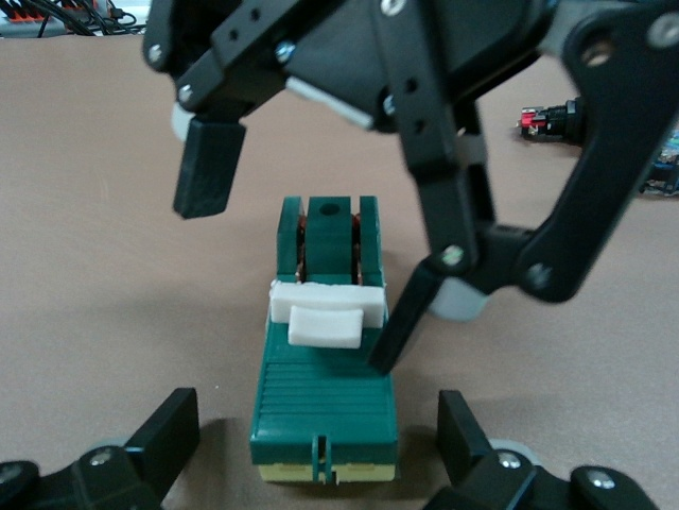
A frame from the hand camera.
Operator: What would the white lever measure tip to tip? In centimeters, please. Round it.
Robot: 2
Operator: What's the depth of the load switch in this frame? In centimeters, please. Round it.
Robot: 13
Operator: depth of the white lever
In centimeters, please. Round it.
Robot: 13
